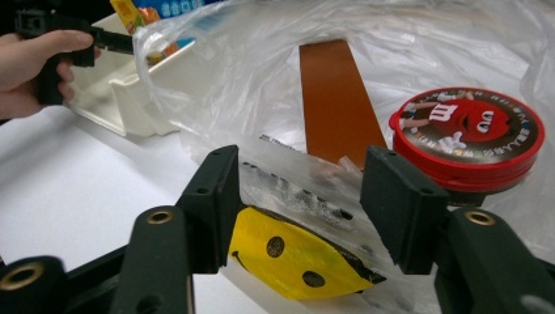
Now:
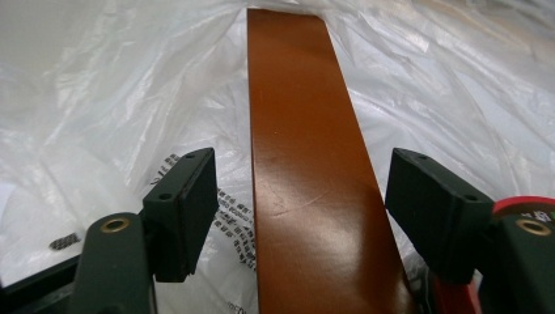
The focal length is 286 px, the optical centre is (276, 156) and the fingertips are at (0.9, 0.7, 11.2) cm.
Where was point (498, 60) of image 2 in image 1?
[456, 33]
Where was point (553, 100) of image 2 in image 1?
[502, 47]
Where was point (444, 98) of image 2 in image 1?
[438, 69]
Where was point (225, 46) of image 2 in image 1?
[288, 70]
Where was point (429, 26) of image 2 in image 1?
[412, 26]
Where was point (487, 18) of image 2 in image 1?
[440, 11]
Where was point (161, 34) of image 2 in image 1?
[252, 68]
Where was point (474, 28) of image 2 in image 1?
[436, 18]
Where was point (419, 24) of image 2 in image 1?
[405, 27]
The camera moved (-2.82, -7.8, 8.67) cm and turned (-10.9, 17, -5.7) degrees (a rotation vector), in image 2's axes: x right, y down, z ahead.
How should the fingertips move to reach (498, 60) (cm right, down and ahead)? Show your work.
In image 1: (456, 33)
Lens distortion: small
With the camera's turn undone = (456, 33) rotated by (10.9, -17, 5.7) degrees = (377, -1)
Parallax in x = 377 - 498 = -121 px
Pixels from centre = 377 - 276 = 101 px
Depth = (focal length × move right - pixels from centre × move ahead) / parallax = (286 × (-2.82) - 101 × 8.67) / (-121) = (-806.52 - 875.67) / (-121) = -1682.19 / (-121) = 13.9 cm
Right of the camera = (x - centre x) × depth / focal length = (498 - 276) × 13.9 / 286 = 10.8 cm
Down from the camera = (y - centre y) × depth / focal length = (60 - 156) × 13.9 / 286 = -4.7 cm
From the fingertips = (right, down, depth) - fingertips = (10.8, -4.7, 13.9) - (0.9, 0.7, 11.2) = (9.9, -5.4, 2.7) cm
Between the fingers? no
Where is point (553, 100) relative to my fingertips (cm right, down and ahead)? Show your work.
In image 1: (502, 47)
Lens distortion: small
With the camera's turn undone = (502, 47) rotated by (10.9, -17, 5.7) degrees = (410, 22)
Parallax in x = 410 - 553 = -143 px
Pixels from centre = 410 - 276 = 134 px
Depth = (focal length × move right - pixels from centre × move ahead) / parallax = (286 × (-2.82) - 134 × 8.67) / (-143) = (-806.52 - 1161.78) / (-143) = -1968.3 / (-143) = 13.8 cm
Right of the camera ≈ 13.5 cm
Down from the camera ≈ -2.8 cm
From the fingertips = (right, down, depth) - fingertips = (13.5, -2.8, 13.8) - (0.9, 0.7, 11.2) = (12.6, -3.5, 2.6) cm
Between the fingers? no
